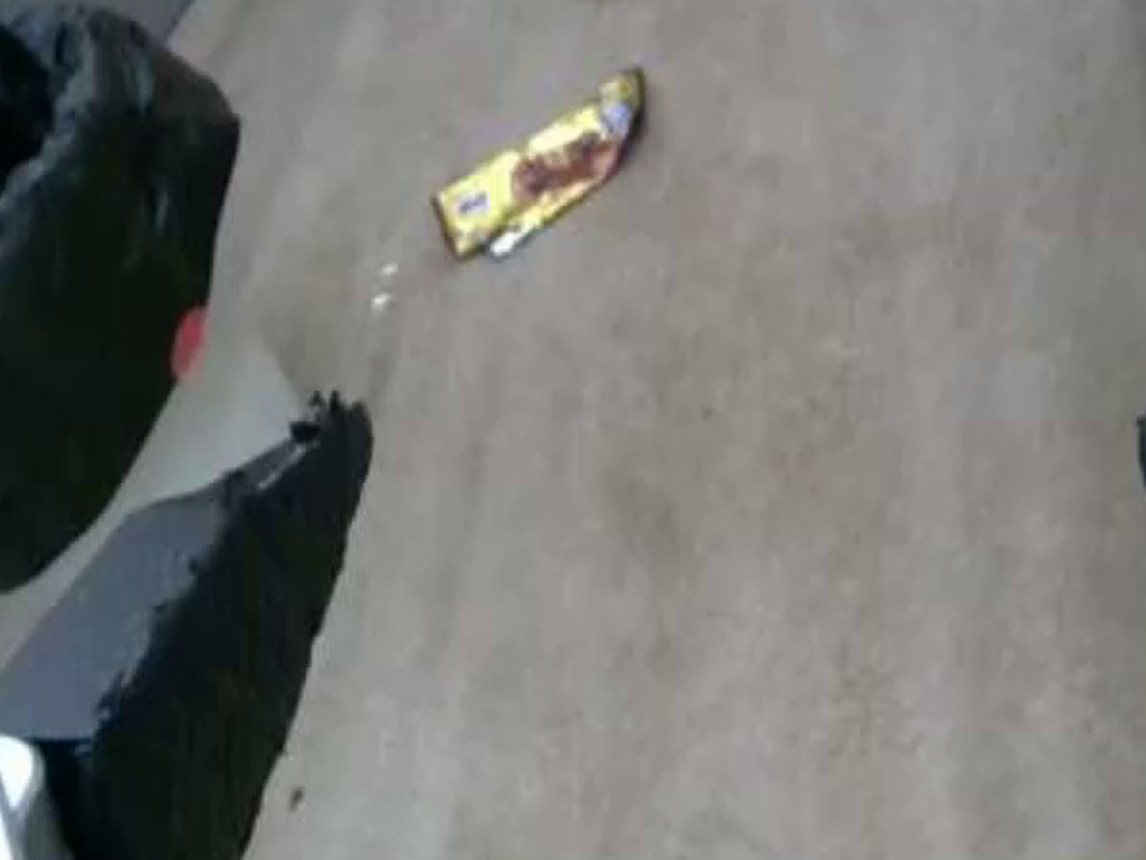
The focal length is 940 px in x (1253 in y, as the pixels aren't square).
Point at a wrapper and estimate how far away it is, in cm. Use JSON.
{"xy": [543, 162], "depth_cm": 81.2}
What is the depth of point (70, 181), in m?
0.512
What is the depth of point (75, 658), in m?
0.080
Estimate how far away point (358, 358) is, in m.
0.785
